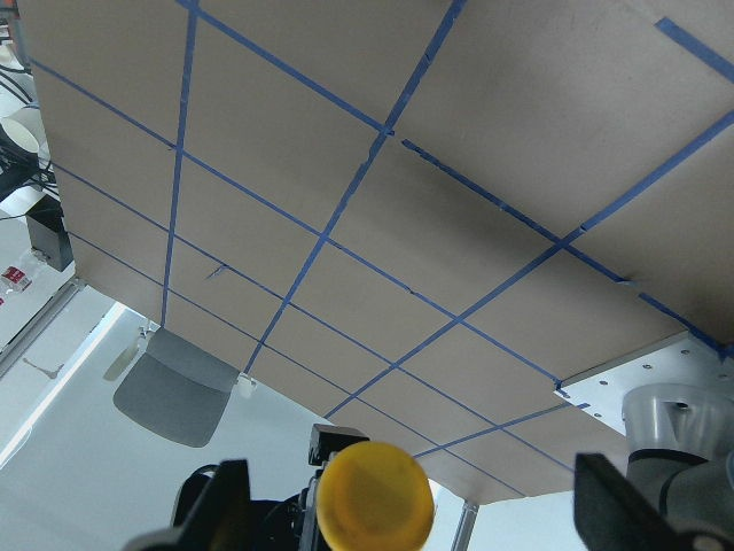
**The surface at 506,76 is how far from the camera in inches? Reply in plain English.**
Seen from the camera, the surface at 506,76 lies at a depth of 19.0 in.

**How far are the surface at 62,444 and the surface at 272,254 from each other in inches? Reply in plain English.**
The surface at 62,444 and the surface at 272,254 sit about 67.4 in from each other.

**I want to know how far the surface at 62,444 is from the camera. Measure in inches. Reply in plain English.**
Along the camera's viewing axis, the surface at 62,444 is 81.0 in out.

